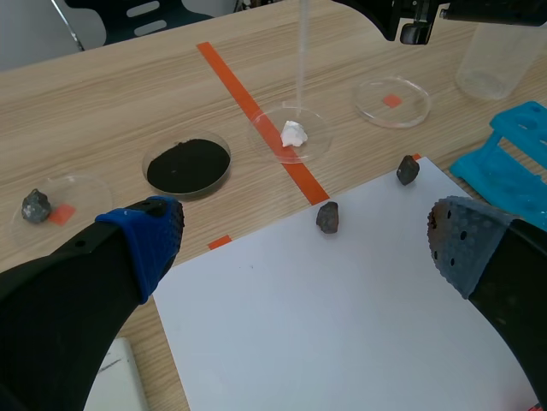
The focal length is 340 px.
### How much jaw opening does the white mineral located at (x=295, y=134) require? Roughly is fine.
Approx. 3 cm.

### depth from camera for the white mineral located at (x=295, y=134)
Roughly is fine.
Approx. 36 cm.

